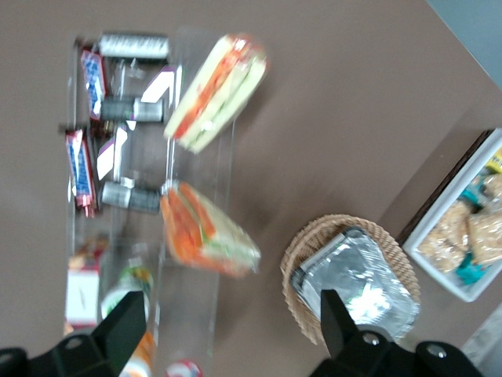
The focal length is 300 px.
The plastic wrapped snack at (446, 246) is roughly 0.112 m across.
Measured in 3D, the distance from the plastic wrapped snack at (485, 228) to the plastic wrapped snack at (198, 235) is 0.569 m.
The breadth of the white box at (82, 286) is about 0.041 m.
